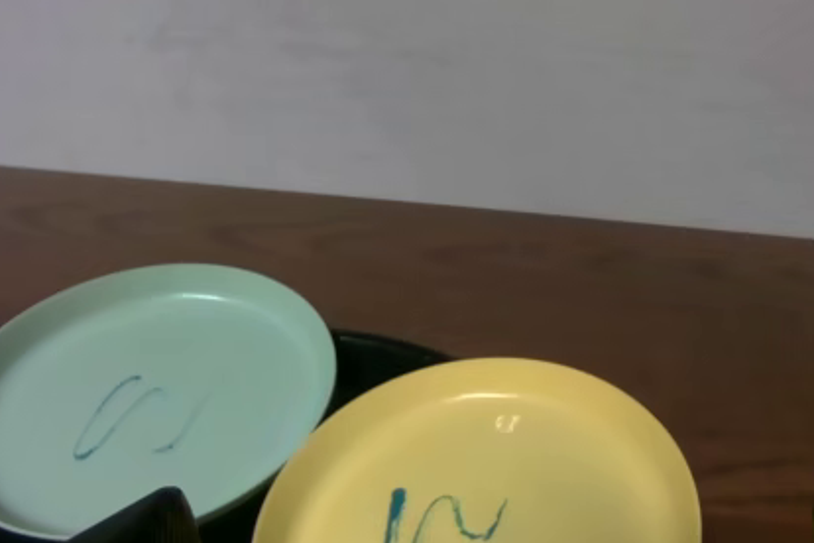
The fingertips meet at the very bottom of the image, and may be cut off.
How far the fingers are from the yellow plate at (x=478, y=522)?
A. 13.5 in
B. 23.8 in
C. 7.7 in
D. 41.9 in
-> C.
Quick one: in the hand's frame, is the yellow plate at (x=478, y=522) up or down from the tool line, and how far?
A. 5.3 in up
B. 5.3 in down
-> B.
